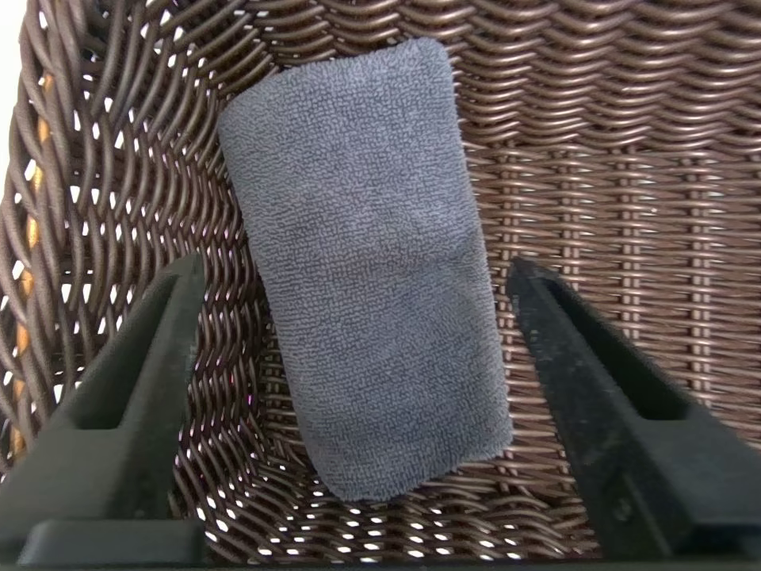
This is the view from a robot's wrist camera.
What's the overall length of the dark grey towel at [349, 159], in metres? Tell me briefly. Estimated 0.12 m.
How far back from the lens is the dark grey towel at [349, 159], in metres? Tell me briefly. Estimated at 0.13 m.
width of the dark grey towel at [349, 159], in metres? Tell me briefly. I'd say 0.06 m.
